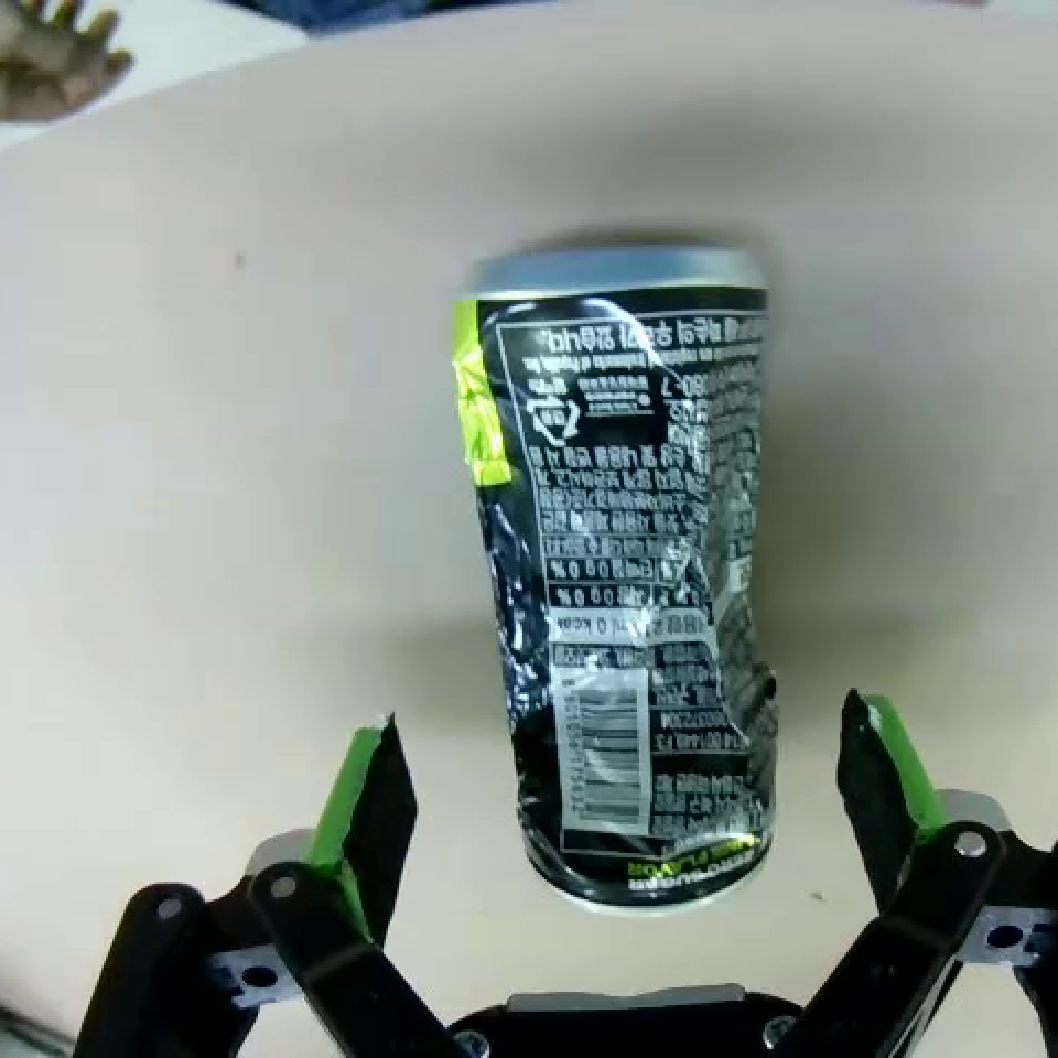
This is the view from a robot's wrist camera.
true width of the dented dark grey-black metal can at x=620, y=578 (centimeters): 4.3
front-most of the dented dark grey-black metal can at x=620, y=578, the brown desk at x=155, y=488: dented dark grey-black metal can
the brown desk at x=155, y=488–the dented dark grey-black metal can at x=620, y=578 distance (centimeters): 12.2
